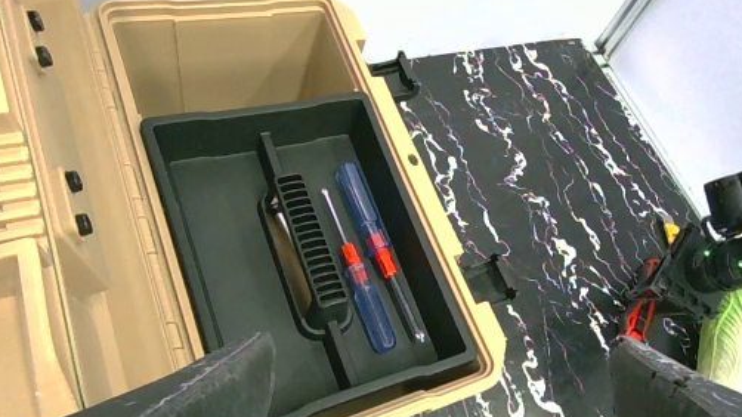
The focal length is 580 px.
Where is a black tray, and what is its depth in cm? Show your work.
Position in the image: (212, 181)
Opposite edges: (186, 282), (416, 215)
Span in the image = sqrt((416 - 186)**2 + (282 - 215)**2) = 240 px
True span ~ 19.8 cm
Depth = focal length * true span / span in the image = 580 * 19.8 / 240 = 47.9 cm
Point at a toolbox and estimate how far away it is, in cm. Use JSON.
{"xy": [139, 126], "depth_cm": 47.2}
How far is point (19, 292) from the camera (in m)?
0.210
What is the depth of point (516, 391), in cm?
67.3
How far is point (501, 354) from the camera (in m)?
0.491
